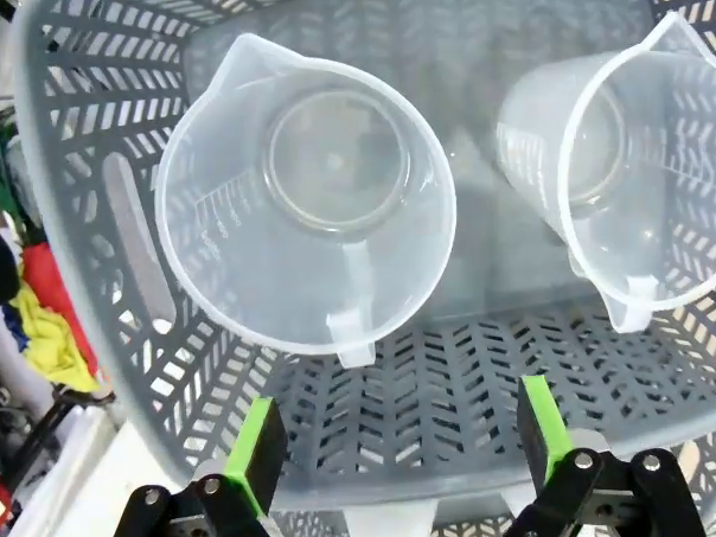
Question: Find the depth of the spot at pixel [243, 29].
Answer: 20.9 cm.

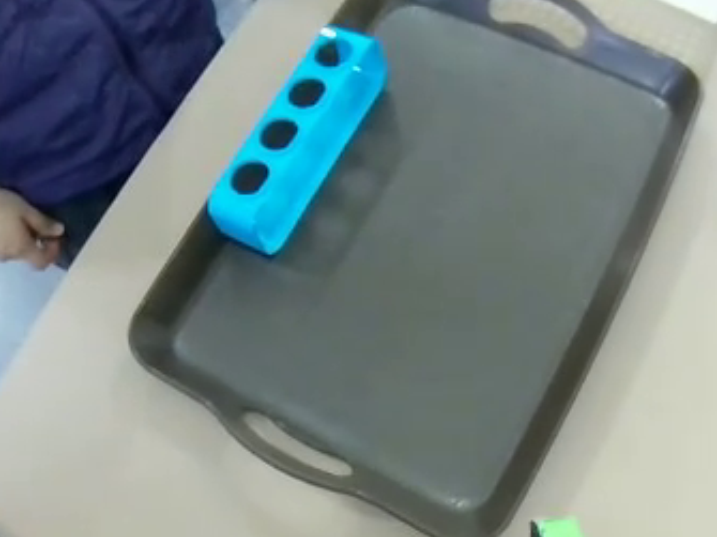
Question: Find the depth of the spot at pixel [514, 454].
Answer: 47.8 cm.

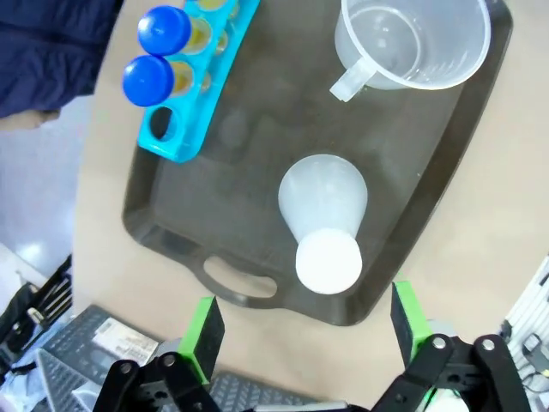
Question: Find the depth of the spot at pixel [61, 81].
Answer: 33.4 cm.

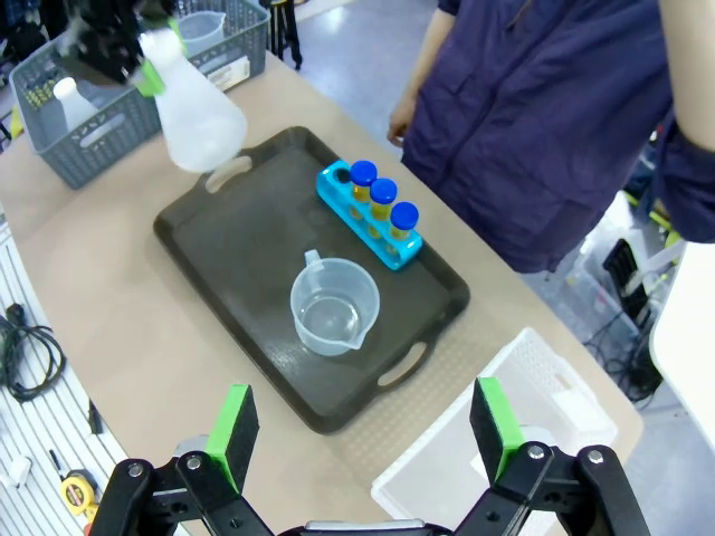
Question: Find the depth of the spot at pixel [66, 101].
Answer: 48.6 cm.

